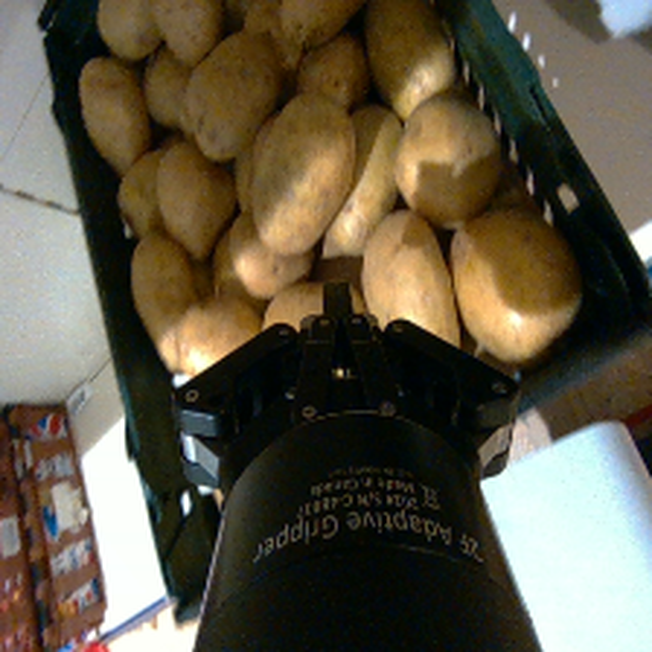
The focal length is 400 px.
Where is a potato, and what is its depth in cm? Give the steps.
Location: (406, 275)
Edge pixels: (364, 289), (447, 275)
Apparent span = √((447 − 364)² + (289 − 275)²) = 84 px
Actual span ≈ 5.7 cm
Distance = focal length × actual span ÷ apparent span = 400 × 5.7 ÷ 84 = 27.1 cm
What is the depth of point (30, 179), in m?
0.618
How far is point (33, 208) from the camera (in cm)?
65.6
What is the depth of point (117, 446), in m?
1.029
